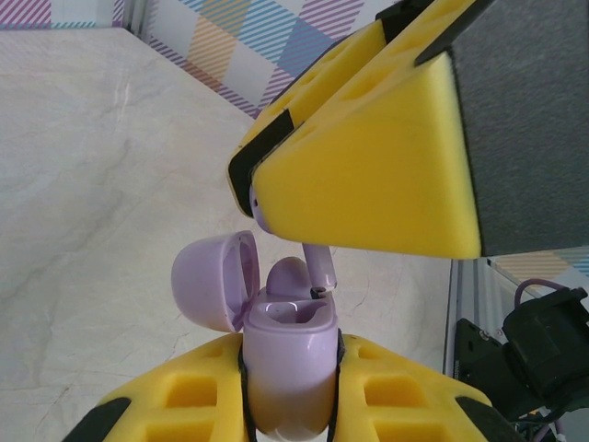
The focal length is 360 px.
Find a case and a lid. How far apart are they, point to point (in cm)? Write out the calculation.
Case: pixel (288, 345), depth: about 7.0 cm
Lid: pixel (214, 280), depth: about 8.0 cm
Difference in the image plane: about 2.0 cm
Depth difference = 8.0 - 7.0 = 1.0 cm
Total distance = sqrt(difference in the image plane^2 + depth difference^2) = sqrt(2.0^2 + 1.0^2) = 2.2 cm
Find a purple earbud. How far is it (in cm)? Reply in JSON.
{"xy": [319, 264], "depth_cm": 8.5}
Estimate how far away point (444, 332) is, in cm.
45.2
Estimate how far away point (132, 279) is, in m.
0.31
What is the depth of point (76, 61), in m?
0.51
